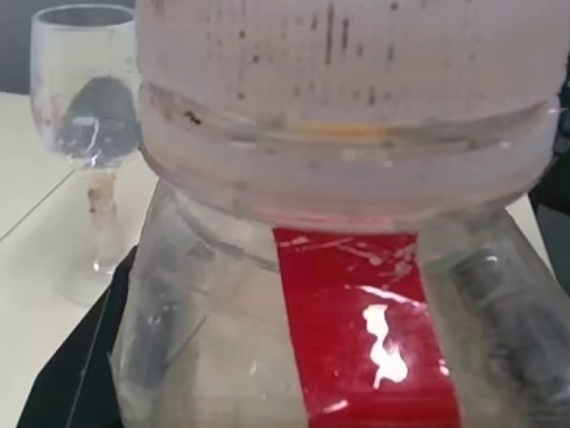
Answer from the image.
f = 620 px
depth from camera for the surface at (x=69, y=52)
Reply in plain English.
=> Approximately 29.0 cm.
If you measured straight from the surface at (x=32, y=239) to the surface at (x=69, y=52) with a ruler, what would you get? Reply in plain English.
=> They're about 19.9 cm apart.
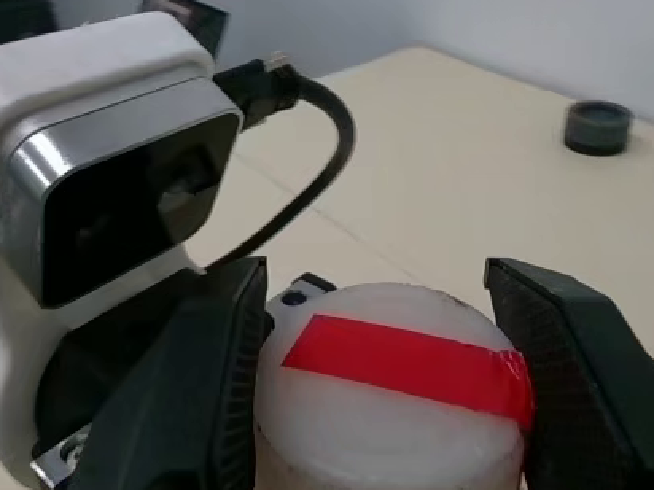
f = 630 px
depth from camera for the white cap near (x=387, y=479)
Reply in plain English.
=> Approximately 7.5 cm.
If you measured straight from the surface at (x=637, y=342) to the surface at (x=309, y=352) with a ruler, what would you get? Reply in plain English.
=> They're about 4.1 cm apart.
